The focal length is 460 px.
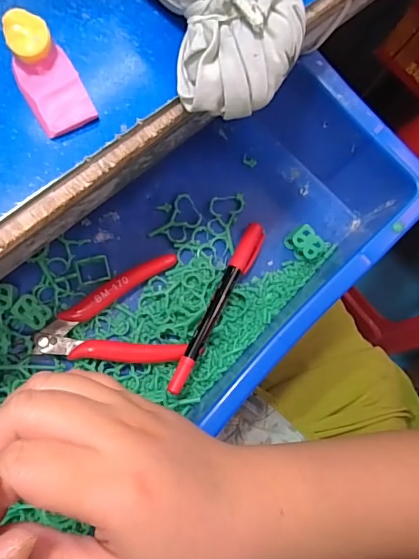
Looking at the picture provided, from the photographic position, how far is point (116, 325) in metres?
0.323

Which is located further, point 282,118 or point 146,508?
point 282,118

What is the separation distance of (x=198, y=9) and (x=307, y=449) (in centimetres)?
20.1

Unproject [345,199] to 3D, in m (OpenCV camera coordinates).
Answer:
(0.103, -0.059, 0.367)

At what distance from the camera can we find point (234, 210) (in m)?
0.353

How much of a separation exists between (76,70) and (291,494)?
0.676ft

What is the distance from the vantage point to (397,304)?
104.2cm

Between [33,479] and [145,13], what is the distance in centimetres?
20.7

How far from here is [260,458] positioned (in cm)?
19.8

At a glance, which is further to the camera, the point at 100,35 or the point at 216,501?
the point at 100,35

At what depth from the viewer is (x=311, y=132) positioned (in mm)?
339

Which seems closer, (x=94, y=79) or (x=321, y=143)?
(x=94, y=79)

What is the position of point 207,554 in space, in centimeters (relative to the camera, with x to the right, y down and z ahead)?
(-0.1, 9.9, 15.6)

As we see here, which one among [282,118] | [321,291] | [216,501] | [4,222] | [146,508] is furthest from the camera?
[282,118]

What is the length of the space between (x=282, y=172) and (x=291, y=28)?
16.9cm

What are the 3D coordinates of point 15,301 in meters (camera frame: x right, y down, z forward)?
(-0.130, 0.016, 0.296)

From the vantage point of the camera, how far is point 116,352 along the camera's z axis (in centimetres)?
31.1

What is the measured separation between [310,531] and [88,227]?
0.242 meters

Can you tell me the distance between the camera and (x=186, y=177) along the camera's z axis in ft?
1.149

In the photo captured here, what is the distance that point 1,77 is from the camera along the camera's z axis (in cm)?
20.2

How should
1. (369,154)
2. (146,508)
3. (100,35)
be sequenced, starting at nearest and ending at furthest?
(146,508) → (100,35) → (369,154)

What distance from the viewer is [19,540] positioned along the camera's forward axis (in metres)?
0.131
